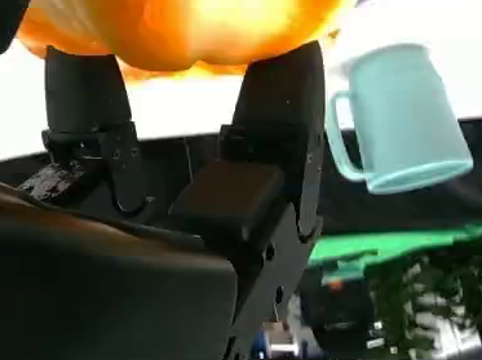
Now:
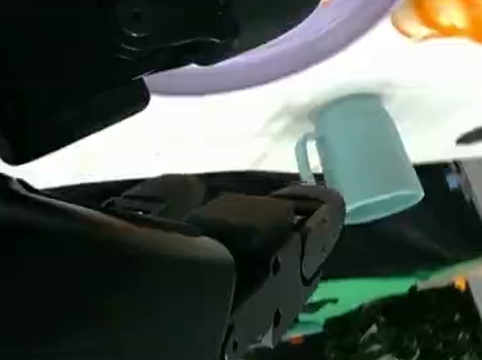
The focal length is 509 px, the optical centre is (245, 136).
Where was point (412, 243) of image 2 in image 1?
[459, 196]
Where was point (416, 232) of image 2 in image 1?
[464, 185]
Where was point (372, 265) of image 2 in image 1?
[414, 219]
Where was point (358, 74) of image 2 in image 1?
[399, 21]
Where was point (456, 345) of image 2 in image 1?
out of view
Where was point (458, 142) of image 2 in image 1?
out of view
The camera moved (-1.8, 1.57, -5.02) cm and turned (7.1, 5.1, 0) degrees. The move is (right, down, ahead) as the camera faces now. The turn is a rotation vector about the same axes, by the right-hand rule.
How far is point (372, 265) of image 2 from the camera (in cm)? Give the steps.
Match in image 1: (414, 219)
Lens distortion: small
Corrected for the turn = (414, 219) rotated by (-7.1, -5.1, 0) degrees = (369, 282)
Shift in y = 282 - 265 = 17 px
Pixels from centre = 282 - 136 = 146 px
Depth = (focal length * move down - pixels from centre * move ahead) / shift = (509 * 1.57 - 146 * (-5.02)) / 17 = (799.13 - (-732.92)) / 17 = 1532.05 / 17 = 90.1 cm
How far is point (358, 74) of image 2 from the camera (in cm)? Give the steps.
Match in image 1: (399, 21)
Lens distortion: small
Corrected for the turn = (399, 21) rotated by (-7.1, -5.1, 0) degrees = (348, 88)
Shift in y = 88 - 74 = 14 px
Pixels from centre = 88 - 136 = -48 px
Depth = (focal length * move down - pixels from centre * move ahead) / shift = (509 * 1.57 - (-48) * (-5.02)) / 14 = (799.13 - 240.96) / 14 = 558.17 / 14 = 39.9 cm
